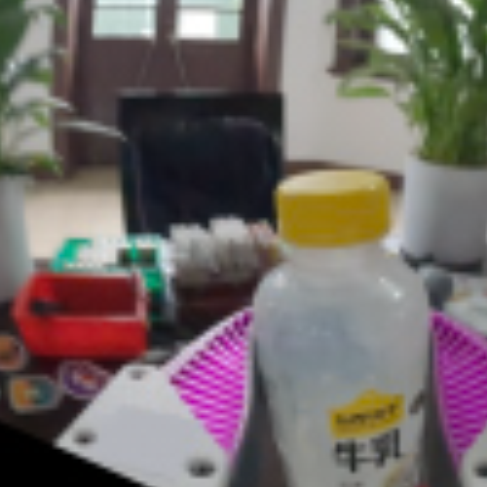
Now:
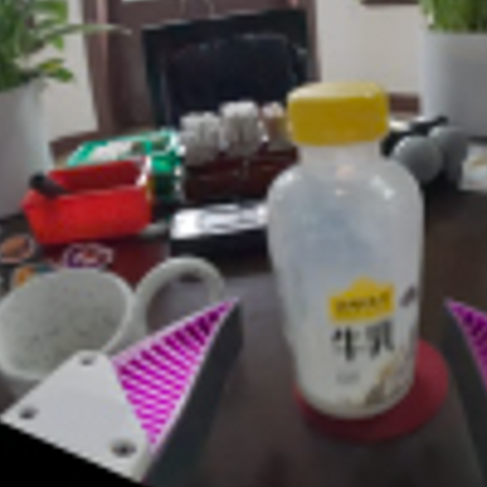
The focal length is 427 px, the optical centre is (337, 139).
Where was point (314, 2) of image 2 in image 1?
[280, 66]
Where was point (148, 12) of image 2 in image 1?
[117, 55]
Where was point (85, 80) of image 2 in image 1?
[45, 111]
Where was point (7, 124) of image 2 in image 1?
out of view
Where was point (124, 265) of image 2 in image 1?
hidden
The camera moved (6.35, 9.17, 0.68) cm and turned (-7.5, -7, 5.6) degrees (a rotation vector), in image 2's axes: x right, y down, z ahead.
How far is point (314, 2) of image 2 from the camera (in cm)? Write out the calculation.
Match in image 1: (280, 66)
Lens distortion: too large to triangulate
Depth by eye ≈ 325.8 cm
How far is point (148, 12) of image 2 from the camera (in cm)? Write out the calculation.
Match in image 1: (117, 55)
Lens distortion: too large to triangulate
Depth by eye ≈ 319.3 cm
